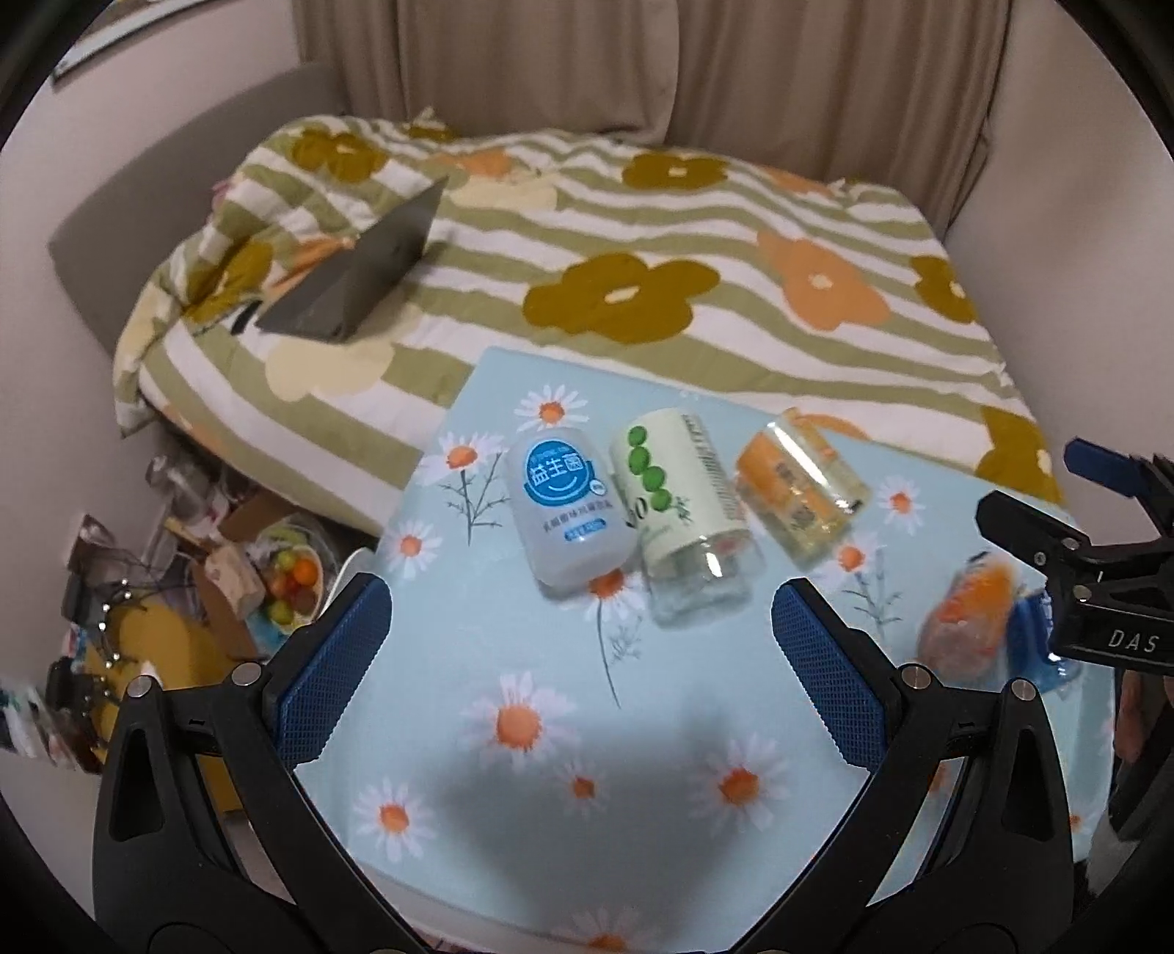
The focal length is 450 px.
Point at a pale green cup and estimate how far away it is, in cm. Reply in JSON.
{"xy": [679, 514], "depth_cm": 22.8}
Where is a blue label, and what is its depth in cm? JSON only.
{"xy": [558, 471], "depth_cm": 23.9}
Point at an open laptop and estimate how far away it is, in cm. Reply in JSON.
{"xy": [359, 279], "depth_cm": 58.0}
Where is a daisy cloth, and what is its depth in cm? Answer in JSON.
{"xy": [557, 792], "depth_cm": 19.6}
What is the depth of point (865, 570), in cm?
26.6
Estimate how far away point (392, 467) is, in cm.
60.8
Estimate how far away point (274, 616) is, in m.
0.74
